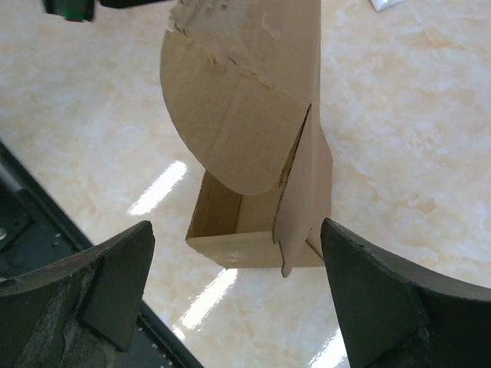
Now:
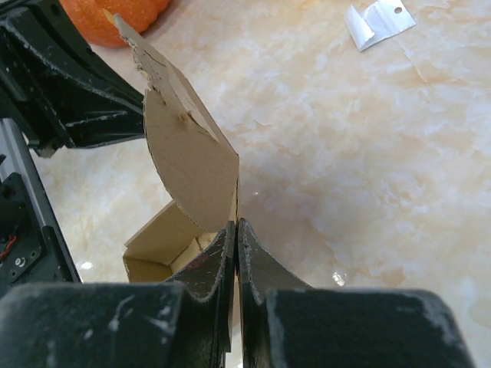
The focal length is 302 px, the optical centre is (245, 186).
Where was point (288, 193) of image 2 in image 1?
[328, 141]
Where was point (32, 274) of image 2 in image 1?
[17, 246]
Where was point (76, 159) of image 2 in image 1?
[50, 107]
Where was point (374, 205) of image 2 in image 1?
[406, 149]
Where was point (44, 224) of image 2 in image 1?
[18, 188]
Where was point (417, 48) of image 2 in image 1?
[425, 15]
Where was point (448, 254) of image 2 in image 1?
[465, 184]
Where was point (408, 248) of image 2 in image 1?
[436, 181]
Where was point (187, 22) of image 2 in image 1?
out of view
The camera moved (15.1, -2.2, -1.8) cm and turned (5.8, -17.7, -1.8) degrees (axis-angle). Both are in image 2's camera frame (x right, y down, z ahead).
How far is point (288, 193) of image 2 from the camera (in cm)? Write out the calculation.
In image 1: (328, 141)
Lens distortion: small
Corrected for the turn = (328, 141) rotated by (-5.8, 17.7, 1.8) degrees = (441, 172)
Shift in x = 441 - 288 = 153 px
Pixels from centre = 441 - 245 = 196 px
Depth = (focal length * move right - pixels from centre * move ahead) / shift = (302 * 15.1 - 196 * (-1.8)) / 153 = (4560.2 - (-352.8)) / 153 = 4913 / 153 = 32.1 cm
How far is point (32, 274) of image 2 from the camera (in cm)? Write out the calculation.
In image 1: (17, 246)
Lens distortion: small
Corrected for the turn = (17, 246) rotated by (-5.8, 17.7, 1.8) degrees = (134, 262)
Shift in x = 134 - 32 = 102 px
Pixels from centre = 134 - 245 = -111 px
Depth = (focal length * move right - pixels from centre * move ahead) / shift = (302 * 15.1 - (-111) * (-1.8)) / 102 = (4560.2 - 199.8) / 102 = 4360.4 / 102 = 42.7 cm
